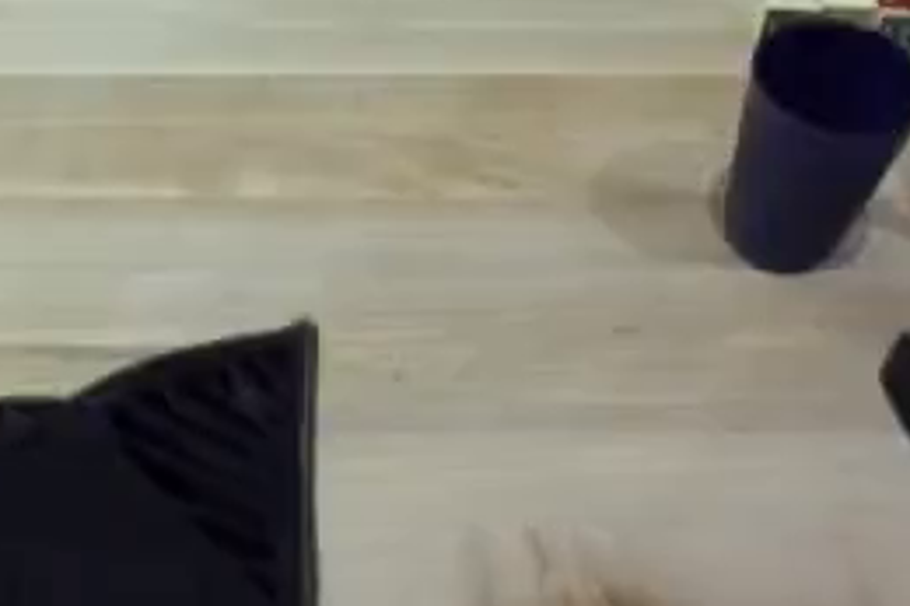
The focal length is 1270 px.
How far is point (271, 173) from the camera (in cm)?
62.4
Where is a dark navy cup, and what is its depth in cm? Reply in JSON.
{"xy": [841, 89], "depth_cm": 58.3}
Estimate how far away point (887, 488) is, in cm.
52.0
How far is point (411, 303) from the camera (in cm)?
57.7
